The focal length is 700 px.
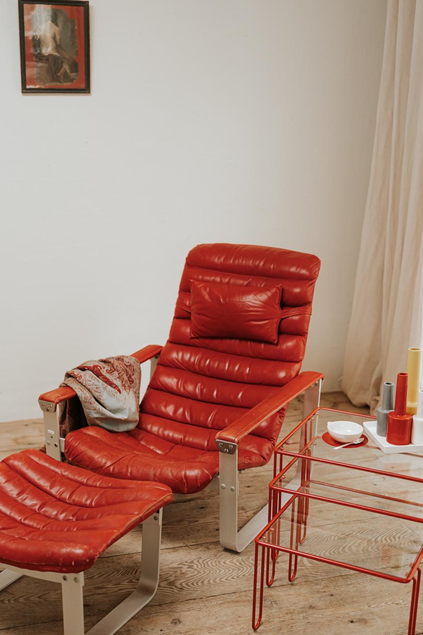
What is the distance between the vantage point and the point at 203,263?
9.84ft

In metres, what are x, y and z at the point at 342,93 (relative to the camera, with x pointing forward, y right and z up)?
(3.66, 0.68, 1.16)

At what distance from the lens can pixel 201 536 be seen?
101 inches

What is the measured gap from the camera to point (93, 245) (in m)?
3.53

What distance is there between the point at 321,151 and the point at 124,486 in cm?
225

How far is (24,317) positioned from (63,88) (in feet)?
3.66

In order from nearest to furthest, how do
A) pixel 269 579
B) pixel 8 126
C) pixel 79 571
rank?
1. pixel 79 571
2. pixel 269 579
3. pixel 8 126

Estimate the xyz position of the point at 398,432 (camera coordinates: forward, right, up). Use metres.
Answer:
(2.13, 0.57, -0.35)

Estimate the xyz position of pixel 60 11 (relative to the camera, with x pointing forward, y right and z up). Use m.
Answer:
(3.24, -0.69, 1.40)

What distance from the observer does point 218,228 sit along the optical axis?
3682mm

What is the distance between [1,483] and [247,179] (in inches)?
82.6

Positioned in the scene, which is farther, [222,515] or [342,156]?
[342,156]

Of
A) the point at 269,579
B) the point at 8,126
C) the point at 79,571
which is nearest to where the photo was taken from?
the point at 79,571

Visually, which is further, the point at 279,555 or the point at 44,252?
the point at 44,252

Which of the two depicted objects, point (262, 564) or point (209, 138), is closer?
point (262, 564)

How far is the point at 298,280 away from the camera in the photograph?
2824 mm

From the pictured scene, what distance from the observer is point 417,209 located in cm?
323

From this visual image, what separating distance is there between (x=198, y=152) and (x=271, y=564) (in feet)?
6.85

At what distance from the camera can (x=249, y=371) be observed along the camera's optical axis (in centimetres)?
283

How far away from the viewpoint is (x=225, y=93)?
3.53 metres

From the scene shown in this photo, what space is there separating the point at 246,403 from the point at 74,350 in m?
1.20

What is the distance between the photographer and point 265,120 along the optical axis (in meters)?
3.61

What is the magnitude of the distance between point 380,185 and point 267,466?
1549 mm
